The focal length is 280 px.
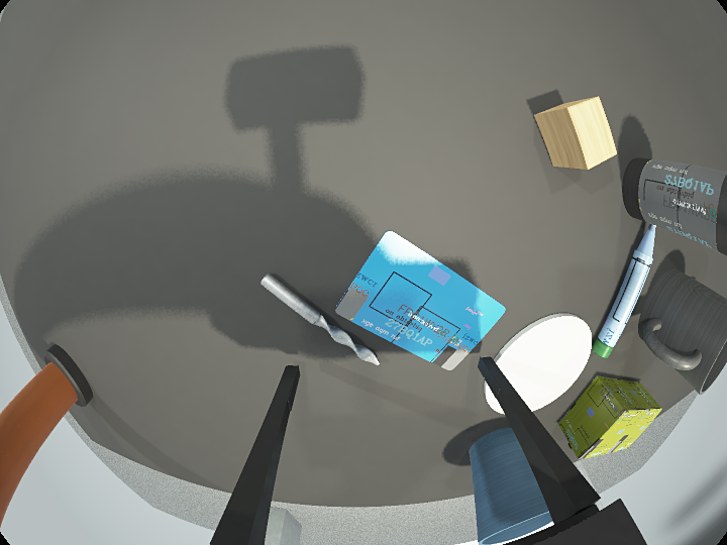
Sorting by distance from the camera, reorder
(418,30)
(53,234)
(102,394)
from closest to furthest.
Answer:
(418,30) < (53,234) < (102,394)

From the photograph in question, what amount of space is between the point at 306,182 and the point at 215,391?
17.0 centimetres

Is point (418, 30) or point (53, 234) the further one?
point (53, 234)

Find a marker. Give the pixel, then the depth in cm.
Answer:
[626,296], 13.3 cm

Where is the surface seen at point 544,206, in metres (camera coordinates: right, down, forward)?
(0.099, -0.036, 0.126)

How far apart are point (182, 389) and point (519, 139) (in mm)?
291

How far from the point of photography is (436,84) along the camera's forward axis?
107 mm

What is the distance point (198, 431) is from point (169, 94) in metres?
0.28

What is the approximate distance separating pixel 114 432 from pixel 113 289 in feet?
0.98

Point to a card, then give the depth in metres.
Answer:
(418, 303), 0.147 metres

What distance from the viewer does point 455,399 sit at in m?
0.18

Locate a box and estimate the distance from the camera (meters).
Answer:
(608, 417), 0.143 meters

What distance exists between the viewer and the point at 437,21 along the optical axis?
0.306ft

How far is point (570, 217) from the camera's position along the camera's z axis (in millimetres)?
128

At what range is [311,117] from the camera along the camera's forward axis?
0.11 m

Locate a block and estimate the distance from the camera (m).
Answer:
[577, 133], 0.085 m

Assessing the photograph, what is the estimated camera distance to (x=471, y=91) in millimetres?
107

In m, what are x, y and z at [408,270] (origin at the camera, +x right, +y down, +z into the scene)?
(0.023, -0.001, 0.141)

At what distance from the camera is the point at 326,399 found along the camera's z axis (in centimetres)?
17.7

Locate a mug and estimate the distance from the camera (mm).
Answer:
(664, 321), 123 mm

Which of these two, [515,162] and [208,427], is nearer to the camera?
[515,162]

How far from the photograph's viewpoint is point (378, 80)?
0.11m

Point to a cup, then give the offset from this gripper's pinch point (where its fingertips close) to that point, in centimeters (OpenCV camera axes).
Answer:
(505, 489), offset (8.5, 10.1, -1.2)
